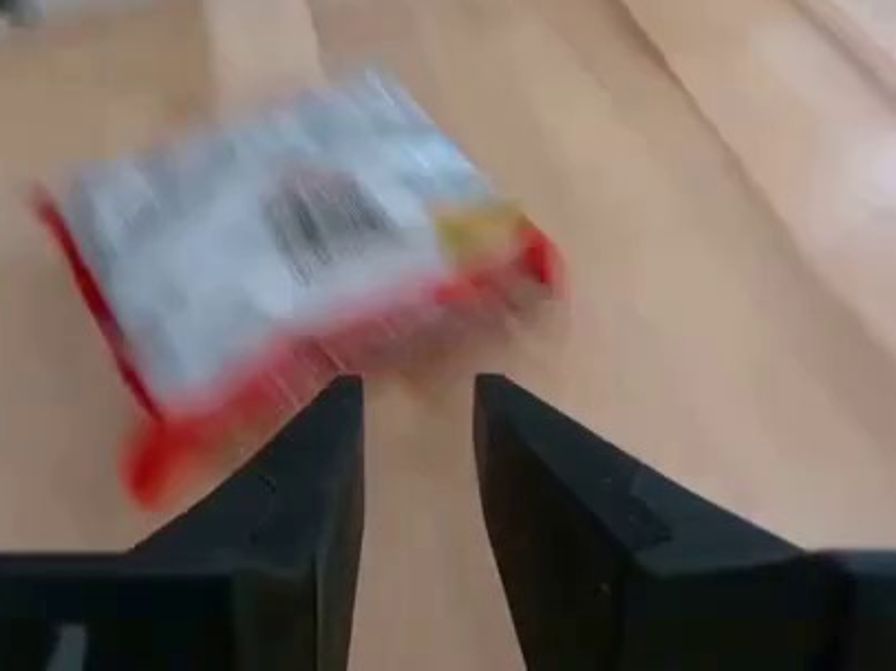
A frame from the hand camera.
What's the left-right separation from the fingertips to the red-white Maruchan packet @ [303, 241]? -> Left by 2.5 cm.
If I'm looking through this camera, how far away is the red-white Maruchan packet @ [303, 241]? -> 18.7 cm.
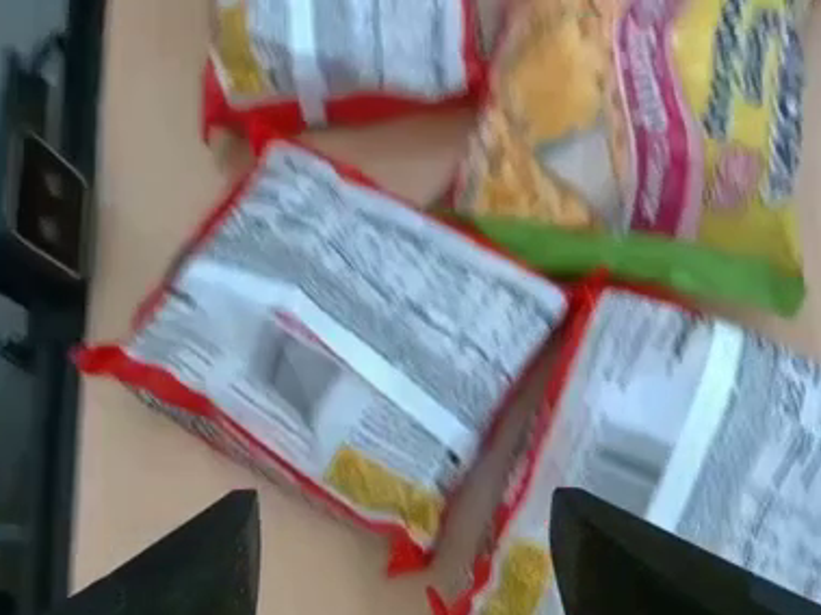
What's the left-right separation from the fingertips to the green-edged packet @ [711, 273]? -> Right by 10.4 cm.
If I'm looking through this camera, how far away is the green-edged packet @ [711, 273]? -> 21.9 cm.
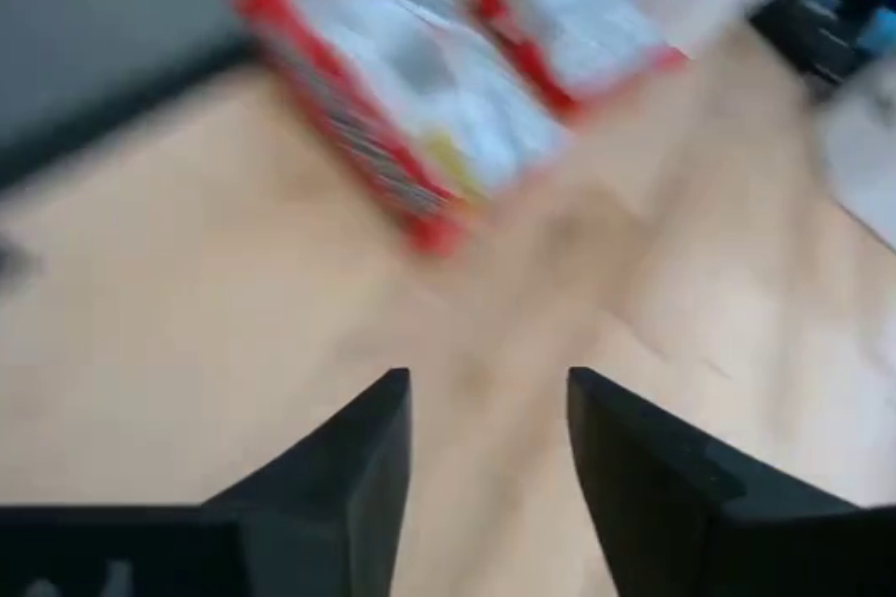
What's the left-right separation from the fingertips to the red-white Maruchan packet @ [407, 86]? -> Left by 2.5 cm.
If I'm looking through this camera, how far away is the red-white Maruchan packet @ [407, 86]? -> 22.4 cm.
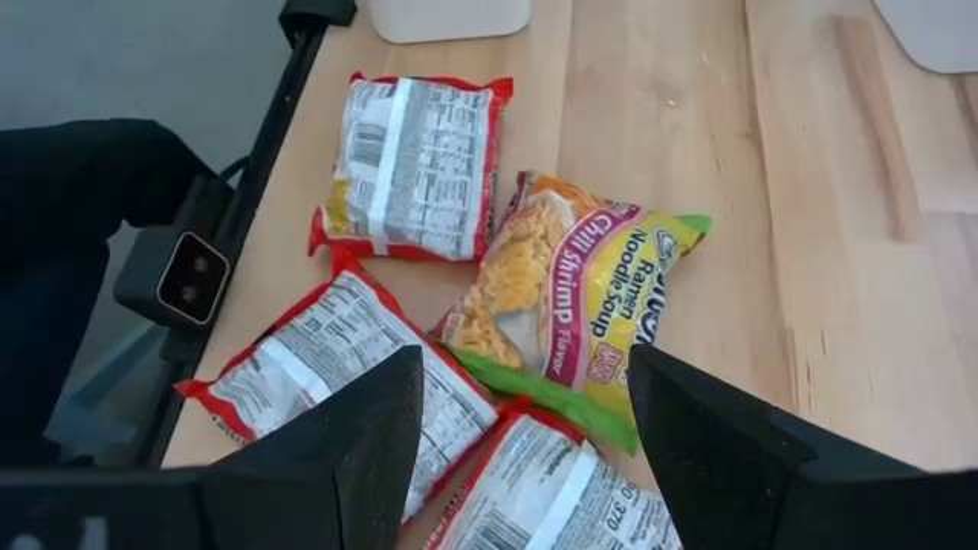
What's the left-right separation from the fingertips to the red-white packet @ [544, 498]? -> Right by 1.6 cm.
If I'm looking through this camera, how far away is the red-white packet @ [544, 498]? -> 21.7 cm.
